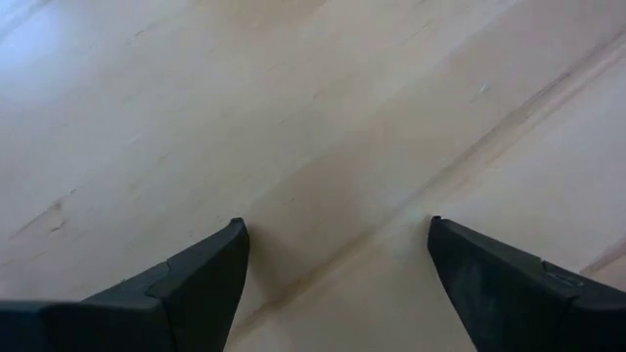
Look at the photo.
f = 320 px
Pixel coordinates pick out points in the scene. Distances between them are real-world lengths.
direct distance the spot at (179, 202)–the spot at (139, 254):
1 inch
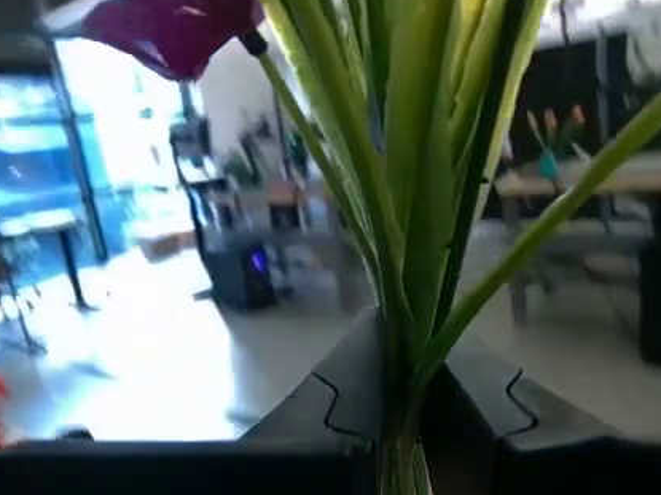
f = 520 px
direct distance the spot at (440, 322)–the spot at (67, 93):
198 inches
